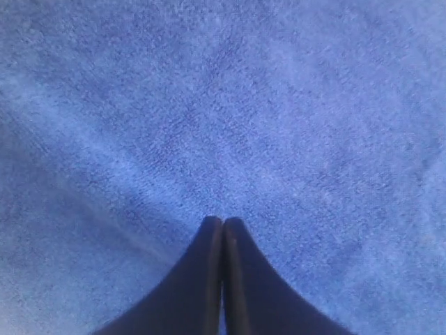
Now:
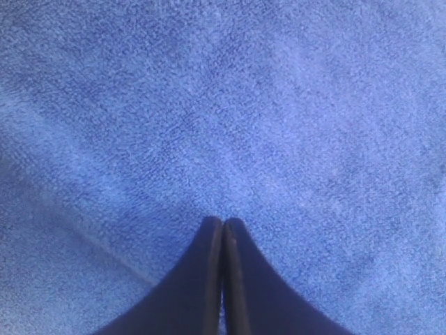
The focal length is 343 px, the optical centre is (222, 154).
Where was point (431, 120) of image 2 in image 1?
[414, 118]
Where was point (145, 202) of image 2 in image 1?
[151, 188]
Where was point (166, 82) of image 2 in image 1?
[170, 81]
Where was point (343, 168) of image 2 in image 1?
[333, 161]
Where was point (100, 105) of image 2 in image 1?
[109, 101]
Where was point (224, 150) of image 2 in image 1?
[222, 144]
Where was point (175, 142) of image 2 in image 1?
[178, 135]
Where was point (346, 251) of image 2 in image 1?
[336, 238]
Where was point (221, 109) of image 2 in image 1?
[221, 106]
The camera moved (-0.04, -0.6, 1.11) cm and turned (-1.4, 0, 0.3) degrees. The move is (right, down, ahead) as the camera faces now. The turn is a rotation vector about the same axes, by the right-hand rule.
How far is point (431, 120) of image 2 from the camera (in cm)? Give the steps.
Match in image 1: (414, 118)
Lens distortion: small
Corrected for the turn = (414, 118) rotated by (1.4, 0, -0.3) degrees = (414, 108)
Parallax in x = 414 - 431 = -17 px
Pixels from centre = 414 - 222 = 192 px
Depth = (focal length * move right - pixels from centre * move ahead) / parallax = (343 * (-0.04) - 192 * 1.11) / (-17) = (-13.72 - 213.12) / (-17) = -226.84 / (-17) = 13.3 cm
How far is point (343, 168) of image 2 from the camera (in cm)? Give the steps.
Match in image 1: (333, 161)
Lens distortion: small
Corrected for the turn = (333, 161) rotated by (1.4, 0, -0.3) degrees = (333, 152)
Parallax in y = 152 - 168 = -16 px
Pixels from centre = 152 - 154 = -2 px
Depth = (focal length * move down - pixels from centre * move ahead) / parallax = (343 * (-0.6) - (-2) * 1.11) / (-16) = (-205.8 - (-2.22)) / (-16) = -203.58 / (-16) = 12.7 cm
